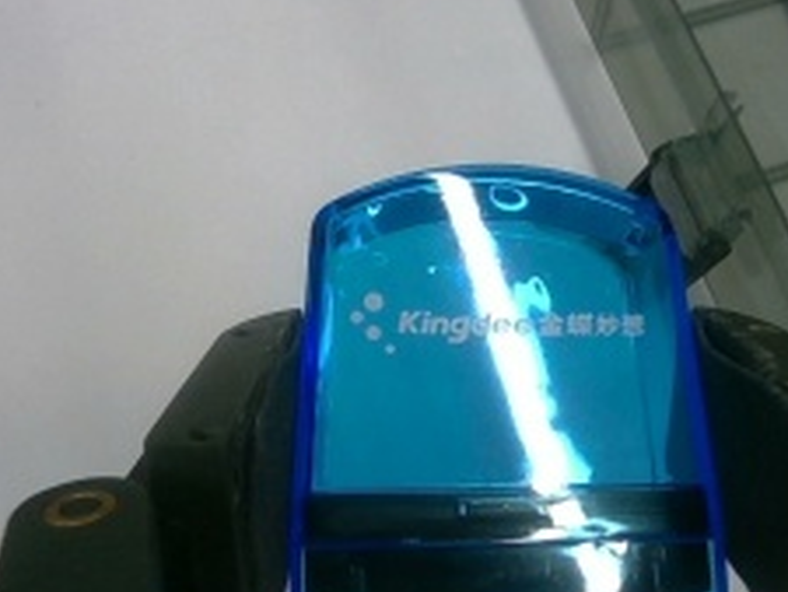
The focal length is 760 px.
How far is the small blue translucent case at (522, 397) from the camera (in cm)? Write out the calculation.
True size ≈ 4.5 cm
Opposite edges: (303, 404), (699, 392)
Size in the image = √((699 − 303)² + (404 − 392)²) = 396 px
Distance from the camera = focal length × true size / size in the image = 760 × 4.5 / 396 = 8.6 cm
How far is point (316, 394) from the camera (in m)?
0.09
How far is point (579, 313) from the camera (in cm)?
8.8
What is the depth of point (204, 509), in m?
0.07
